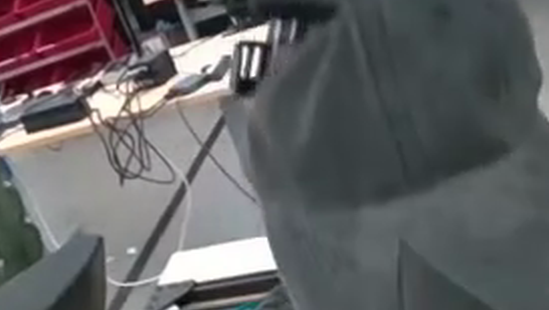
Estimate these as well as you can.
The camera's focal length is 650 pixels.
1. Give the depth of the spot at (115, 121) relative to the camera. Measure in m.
The spot at (115, 121) lies at roughly 2.18m from the camera.
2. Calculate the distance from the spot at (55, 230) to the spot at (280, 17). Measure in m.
The straight-line distance between the spot at (55, 230) and the spot at (280, 17) is 3.14m.
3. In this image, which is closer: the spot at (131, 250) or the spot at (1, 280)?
In the depth comparison of the spot at (131, 250) and the spot at (1, 280), the closer one is the spot at (1, 280).
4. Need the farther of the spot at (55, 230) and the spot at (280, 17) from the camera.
Comparing the spot at (280, 17) and the spot at (55, 230), the more distant object is the spot at (55, 230).
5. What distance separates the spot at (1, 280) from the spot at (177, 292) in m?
The spot at (1, 280) and the spot at (177, 292) are 0.43m apart.
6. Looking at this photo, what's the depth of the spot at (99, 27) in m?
The spot at (99, 27) sits 5.24m from the camera.
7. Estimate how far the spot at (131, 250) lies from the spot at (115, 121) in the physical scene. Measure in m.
The spot at (115, 121) and the spot at (131, 250) are 0.96m apart.
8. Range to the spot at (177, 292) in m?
The depth at the spot at (177, 292) is 0.85m.
